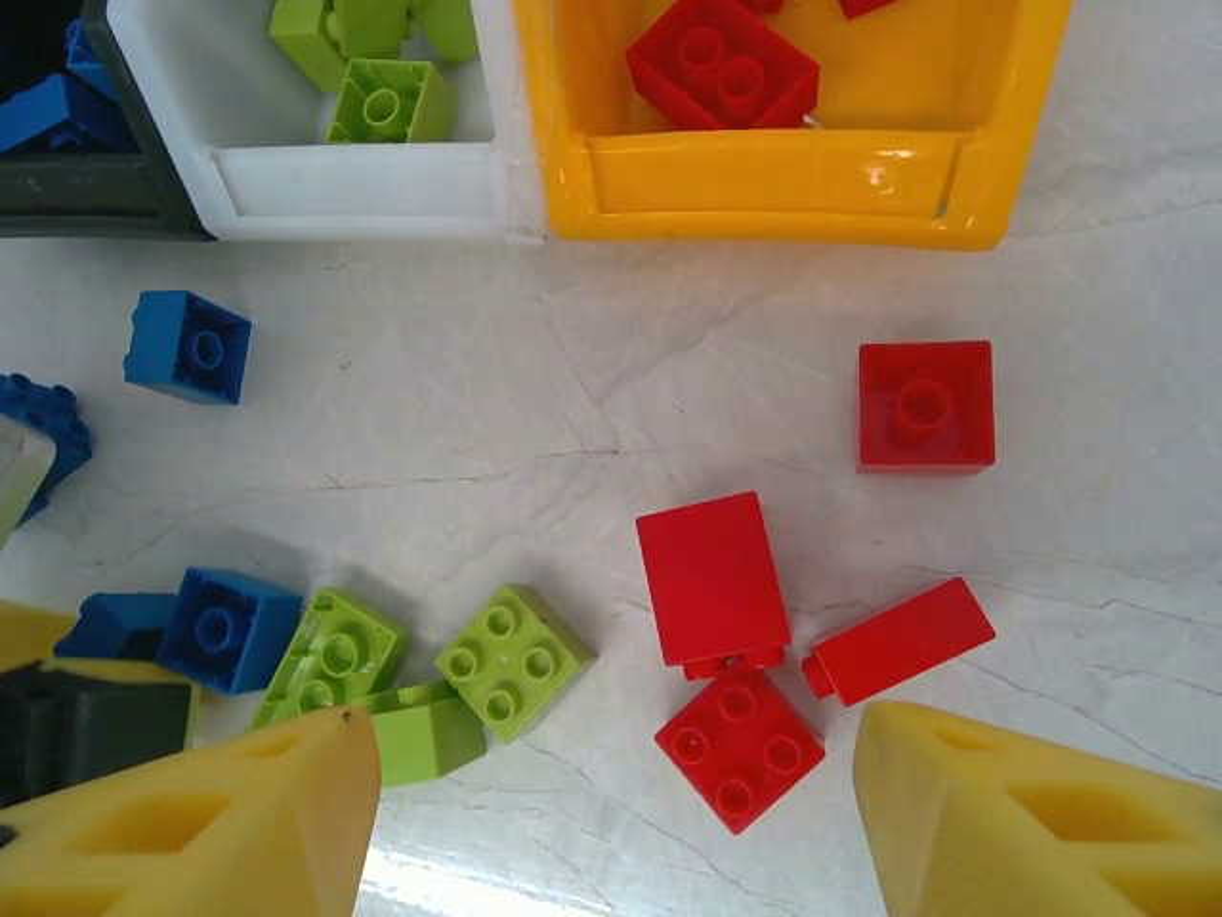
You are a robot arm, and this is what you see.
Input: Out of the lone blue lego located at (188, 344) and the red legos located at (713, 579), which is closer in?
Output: the red legos
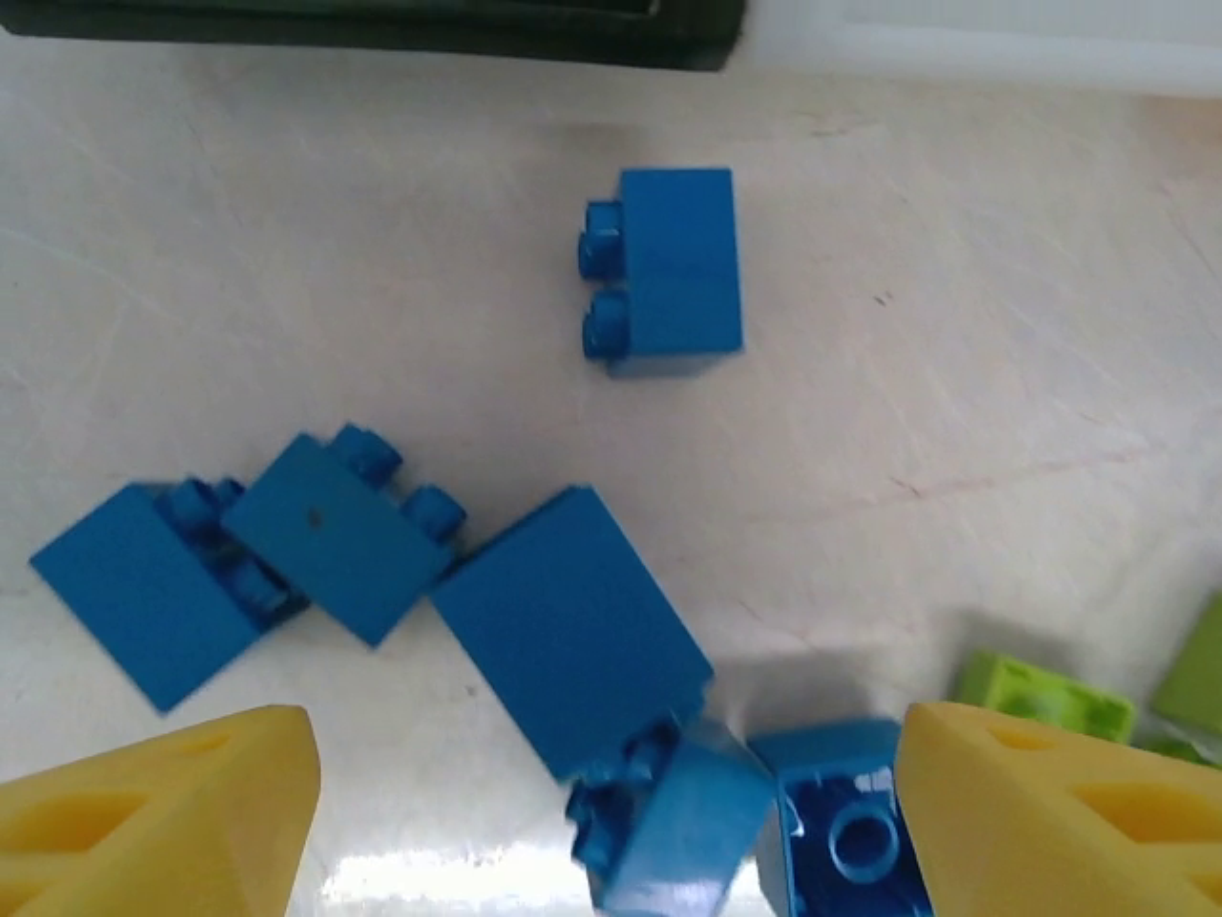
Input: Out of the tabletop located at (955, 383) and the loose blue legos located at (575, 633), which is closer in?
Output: the loose blue legos
